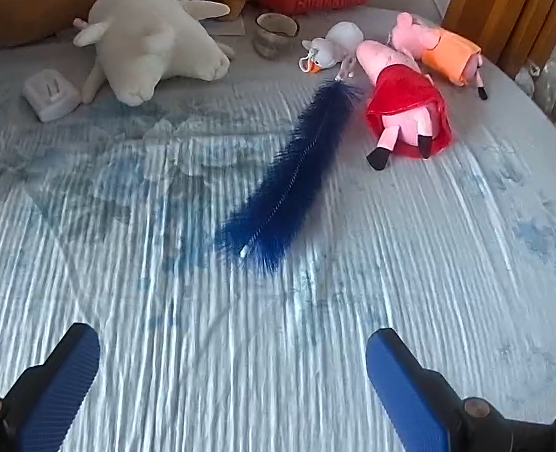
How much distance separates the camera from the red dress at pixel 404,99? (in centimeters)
Around 44.0 cm.
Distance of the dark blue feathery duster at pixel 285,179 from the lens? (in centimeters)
Around 40.5 cm.
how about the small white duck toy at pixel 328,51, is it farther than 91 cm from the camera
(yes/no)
No.
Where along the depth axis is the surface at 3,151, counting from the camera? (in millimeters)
Around 388 mm.
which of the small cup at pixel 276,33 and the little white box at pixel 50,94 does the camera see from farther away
The small cup.
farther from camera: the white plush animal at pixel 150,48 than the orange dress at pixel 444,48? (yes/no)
No.
